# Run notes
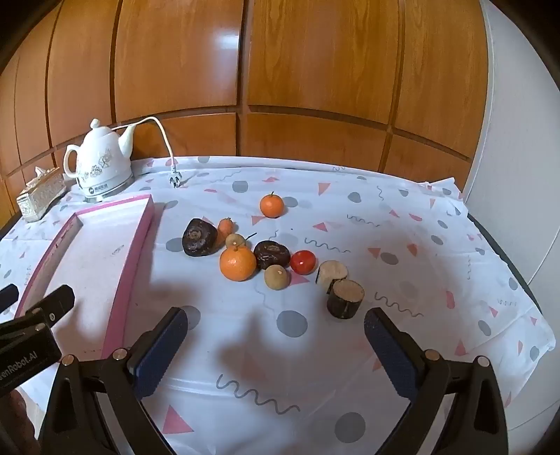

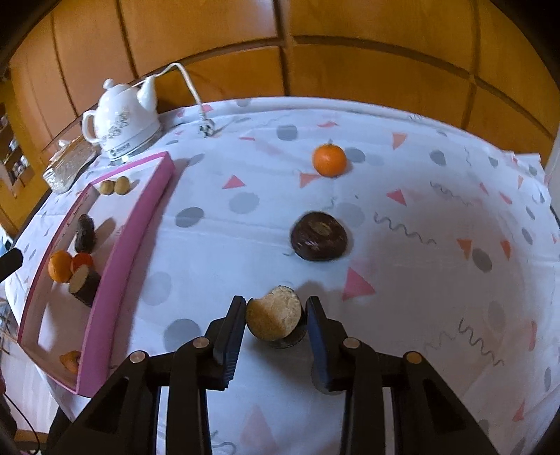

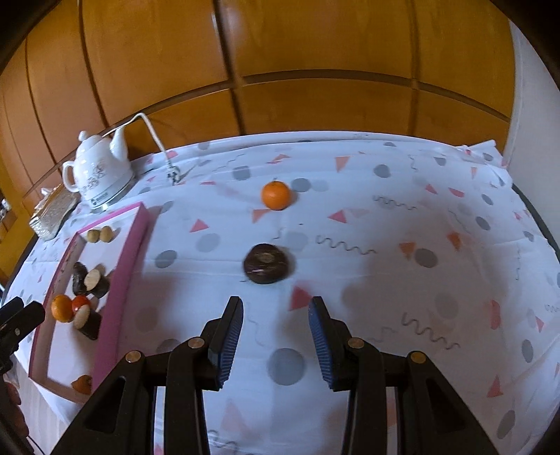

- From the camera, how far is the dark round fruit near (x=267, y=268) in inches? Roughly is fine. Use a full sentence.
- The camera is separated from the dark round fruit near (x=267, y=268) by 8 inches.
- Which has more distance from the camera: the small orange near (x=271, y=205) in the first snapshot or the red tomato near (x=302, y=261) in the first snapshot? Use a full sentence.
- Between the red tomato near (x=302, y=261) in the first snapshot and the small orange near (x=271, y=205) in the first snapshot, the object deeper in the scene is the small orange.
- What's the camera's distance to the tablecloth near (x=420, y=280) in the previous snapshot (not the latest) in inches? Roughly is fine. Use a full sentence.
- Measured from the camera, the tablecloth near (x=420, y=280) in the previous snapshot (not the latest) is 6 inches away.
